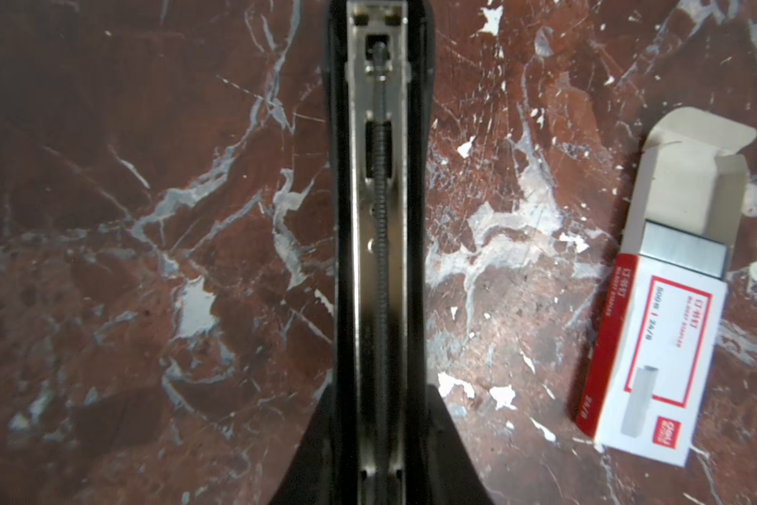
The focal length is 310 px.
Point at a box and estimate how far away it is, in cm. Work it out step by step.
Pixel: (666, 295)
Edge pixels: (628, 451), (712, 114)
Size in the image = sqrt((712 - 628)^2 + (451 - 114)^2) = 347 px
True size ≈ 12.6 cm
Depth = focal length * true size / size in the image = 310 * 12.6 / 347 = 11.3 cm
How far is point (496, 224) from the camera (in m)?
0.12
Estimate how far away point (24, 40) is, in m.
0.11
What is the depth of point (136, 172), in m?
0.11
